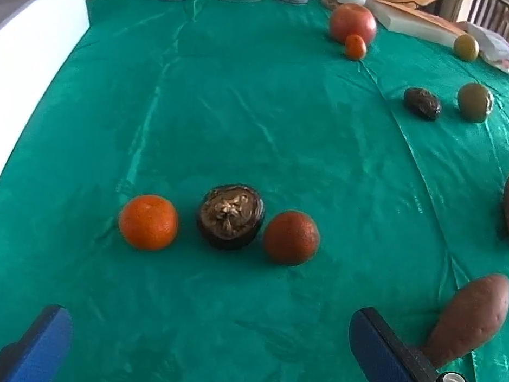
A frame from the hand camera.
If the bright orange at (148, 219) and the dark brown fruit at (292, 236) were swept leftward together in the camera's view, which of the dark brown fruit at (292, 236) or the bright orange at (148, 219) would be at the back, liable to be bumped from behind?
(1) the dark brown fruit (2) the bright orange
-> 1
For a vector drawn from the bright orange at (148, 219) to the dark brown fruit at (292, 236) in image coordinates, does its horizontal component point left or right?
(1) right (2) left
-> 1
